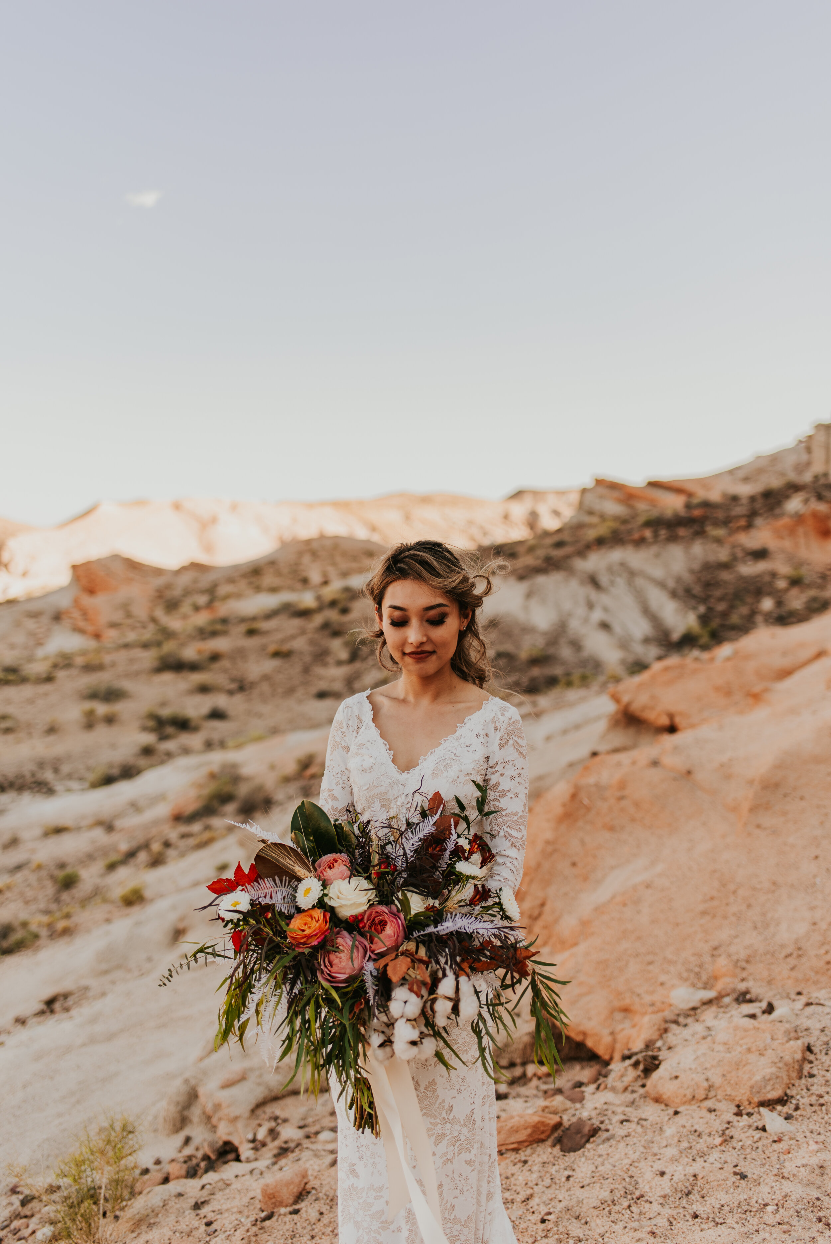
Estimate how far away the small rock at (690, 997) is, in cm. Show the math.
Edges: (669, 994), (716, 997)
Real size ≈ 25.5 cm
Size in pixels = √((716 - 669)² + (997 - 994)²) = 47 px
Focal length ≈ 690 px
Depth = focal length · real size / size in pixels = 690 · 25.5 / 47 = 374.4 cm
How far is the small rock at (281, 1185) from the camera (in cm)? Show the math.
Edges: (259, 1198), (308, 1179)
Real size ≈ 24.0 cm
Size in pixels = √((308 - 259)² + (1198 - 1179)²) = 53 px
Depth = focal length · real size / size in pixels = 690 · 24.0 / 53 = 312.5 cm
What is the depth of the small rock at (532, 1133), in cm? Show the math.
Edges: (496, 1130), (563, 1125)
Real size ≈ 31.1 cm
Size in pixels = √((563 - 496)² + (1130 - 1125)²) = 67 px
Depth = focal length · real size / size in pixels = 690 · 31.1 / 67 = 320.3 cm
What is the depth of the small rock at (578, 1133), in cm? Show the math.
Edges: (561, 1151), (591, 1121)
Real size ≈ 19.1 cm
Size in pixels = √((591 - 561)² + (1151 - 1121)²) = 42 px
Depth = focal length · real size / size in pixels = 690 · 19.1 / 42 = 313.8 cm
